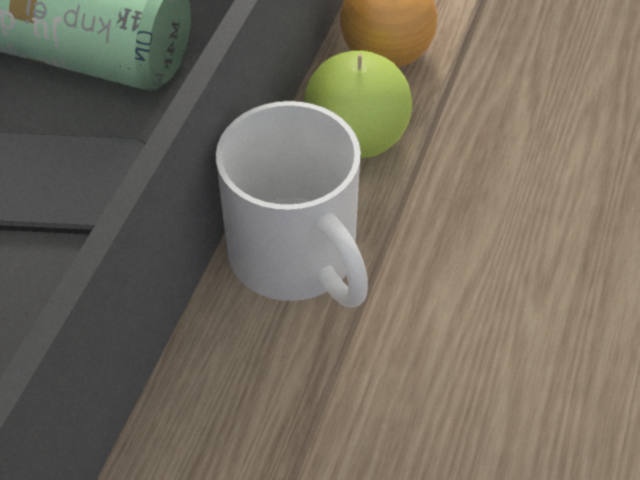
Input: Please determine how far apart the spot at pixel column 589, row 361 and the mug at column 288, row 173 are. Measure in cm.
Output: 103.9 cm
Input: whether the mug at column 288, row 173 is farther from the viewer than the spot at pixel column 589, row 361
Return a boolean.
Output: False
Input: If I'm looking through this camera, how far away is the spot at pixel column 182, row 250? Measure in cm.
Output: 51.7 cm
